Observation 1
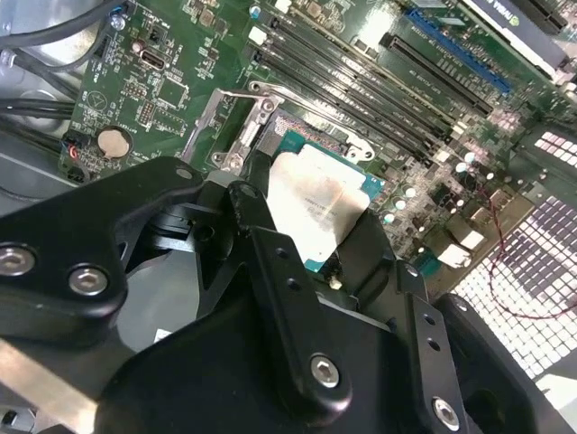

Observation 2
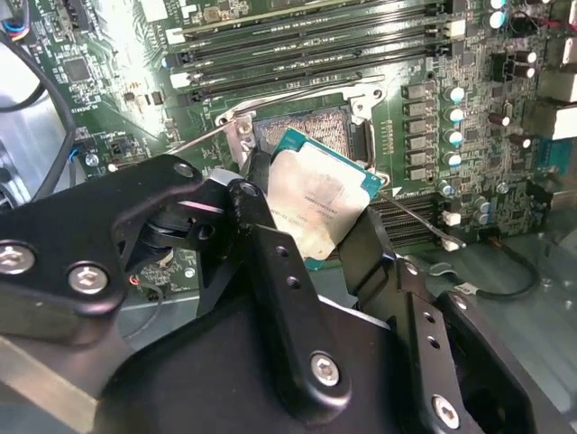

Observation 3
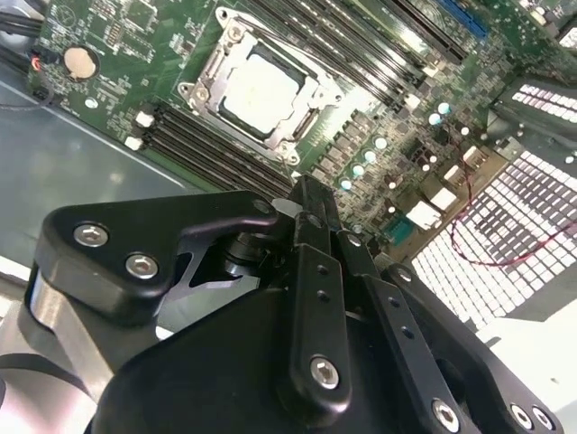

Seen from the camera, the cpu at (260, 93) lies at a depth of 24.9 centimeters.
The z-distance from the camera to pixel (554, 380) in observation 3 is 43.1 centimeters.
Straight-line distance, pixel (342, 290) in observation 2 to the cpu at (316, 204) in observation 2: 12.1 centimeters.
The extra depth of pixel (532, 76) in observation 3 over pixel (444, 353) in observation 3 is 14.1 centimeters.
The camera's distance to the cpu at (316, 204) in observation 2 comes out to 14.5 centimeters.
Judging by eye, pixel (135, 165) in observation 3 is 26.9 centimeters from the camera.
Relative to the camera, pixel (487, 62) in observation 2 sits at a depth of 20.9 centimeters.
